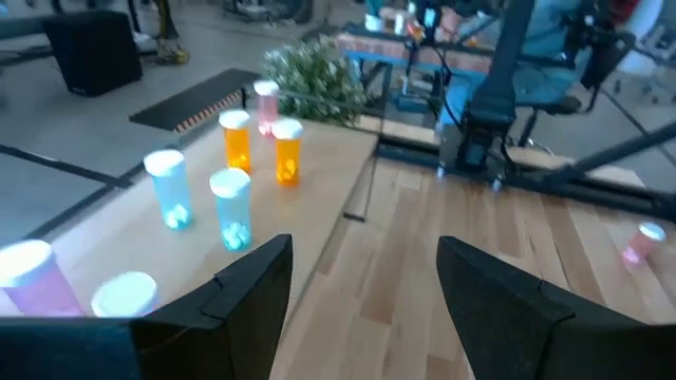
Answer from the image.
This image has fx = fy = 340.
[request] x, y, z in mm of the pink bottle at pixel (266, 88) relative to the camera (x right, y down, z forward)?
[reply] (-87, -125, 406)
